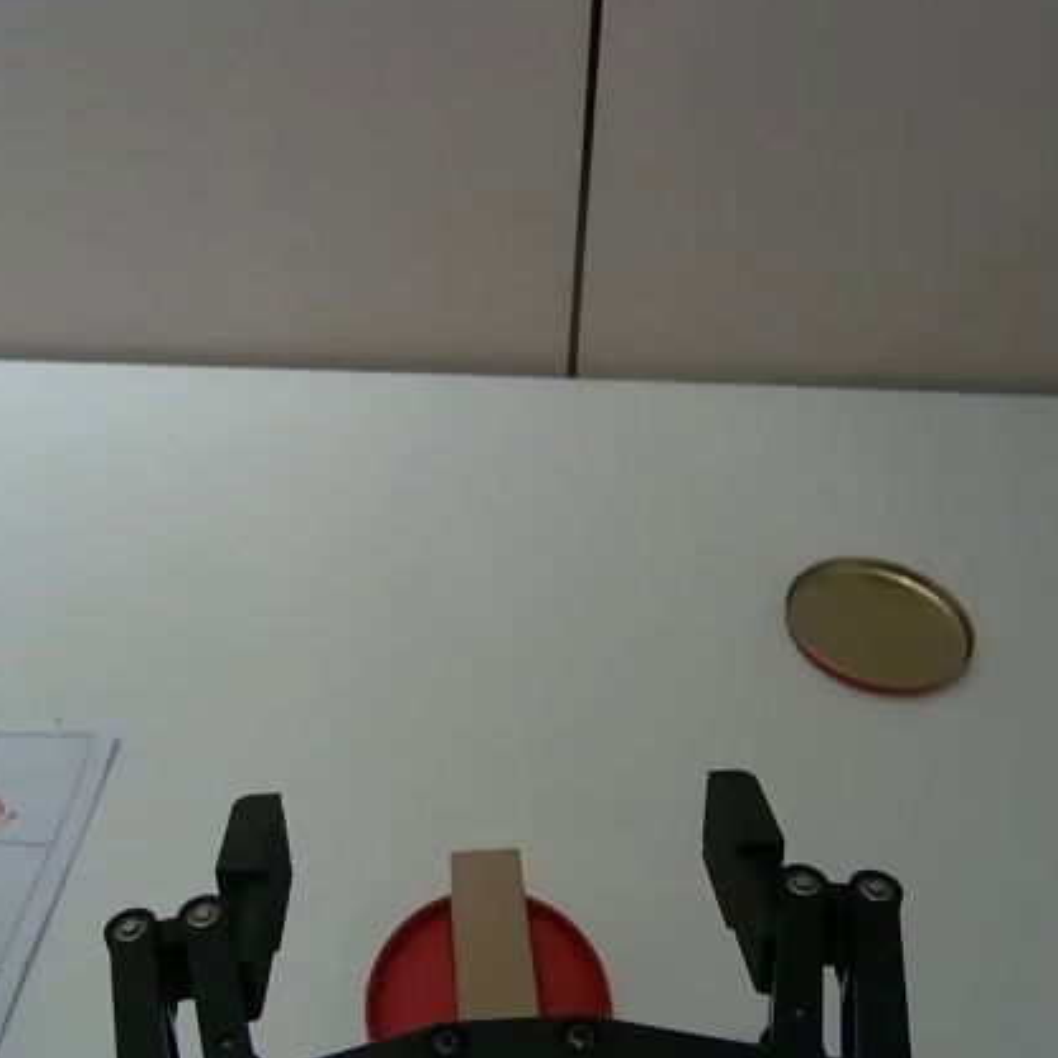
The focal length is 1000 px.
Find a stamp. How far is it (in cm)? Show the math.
Pixel: (488, 924)
Edge pixels: (452, 936), (528, 931)
Apparent size = sqrt((528 - 452)^2 + (936 - 931)^2) = 76 px
Physical size: about 1.8 cm
Depth = focal length * physical size / apparent size = 1000 * 1.8 / 76 = 23.7 cm
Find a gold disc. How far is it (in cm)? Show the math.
Pixel: (879, 625)
Edge pixels: (788, 597), (970, 658)
Apparent size = sqrt((970 - 788)^2 + (658 - 597)^2) = 192 px
Physical size: about 6.3 cm
Depth = focal length * physical size / apparent size = 1000 * 6.3 / 192 = 32.8 cm
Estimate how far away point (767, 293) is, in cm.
42.9
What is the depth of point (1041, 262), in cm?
40.9
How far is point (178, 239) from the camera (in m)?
0.435
